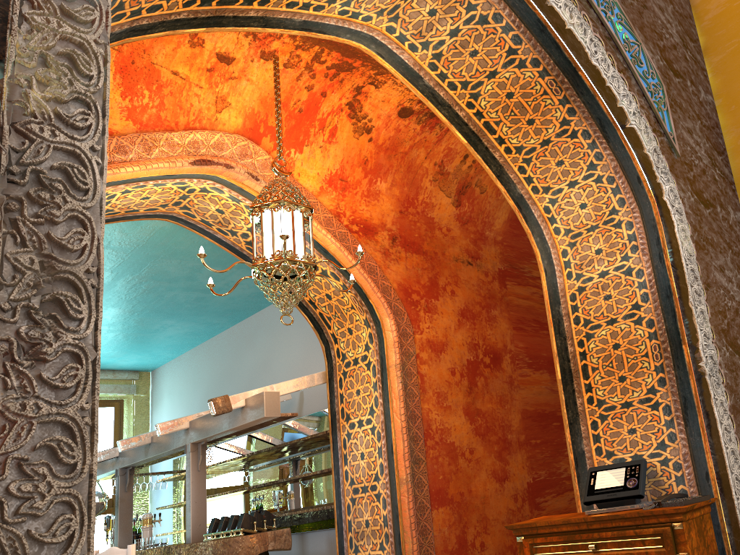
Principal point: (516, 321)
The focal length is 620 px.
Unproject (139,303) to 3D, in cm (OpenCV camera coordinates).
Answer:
(-515, -24, 837)

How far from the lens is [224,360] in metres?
10.00

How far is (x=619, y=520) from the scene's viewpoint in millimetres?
4028

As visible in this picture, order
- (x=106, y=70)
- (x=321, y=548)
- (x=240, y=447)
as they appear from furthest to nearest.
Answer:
1. (x=240, y=447)
2. (x=321, y=548)
3. (x=106, y=70)

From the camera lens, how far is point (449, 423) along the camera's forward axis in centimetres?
680

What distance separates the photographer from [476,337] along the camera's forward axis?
7.52m

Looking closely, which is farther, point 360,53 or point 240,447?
point 240,447

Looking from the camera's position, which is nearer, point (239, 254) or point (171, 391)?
point (239, 254)

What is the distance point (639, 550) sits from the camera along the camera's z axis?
3925 millimetres

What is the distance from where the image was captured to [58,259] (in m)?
1.43

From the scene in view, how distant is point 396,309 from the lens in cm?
662

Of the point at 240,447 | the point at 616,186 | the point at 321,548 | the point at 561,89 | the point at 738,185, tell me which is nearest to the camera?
the point at 561,89

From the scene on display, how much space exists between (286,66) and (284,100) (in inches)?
12.8

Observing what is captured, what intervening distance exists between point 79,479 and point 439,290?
593cm

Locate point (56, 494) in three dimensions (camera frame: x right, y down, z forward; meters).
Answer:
(-0.98, 0.37, 1.31)

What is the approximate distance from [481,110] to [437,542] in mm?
4174

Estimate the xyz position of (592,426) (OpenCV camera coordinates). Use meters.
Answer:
(0.58, 0.81, 4.74)

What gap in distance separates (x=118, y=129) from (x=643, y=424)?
15.4 feet

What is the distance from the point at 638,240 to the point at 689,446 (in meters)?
1.56

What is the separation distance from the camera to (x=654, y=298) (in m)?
4.53

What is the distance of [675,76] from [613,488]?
3.82 m

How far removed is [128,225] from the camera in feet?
20.5

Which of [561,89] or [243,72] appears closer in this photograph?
[561,89]
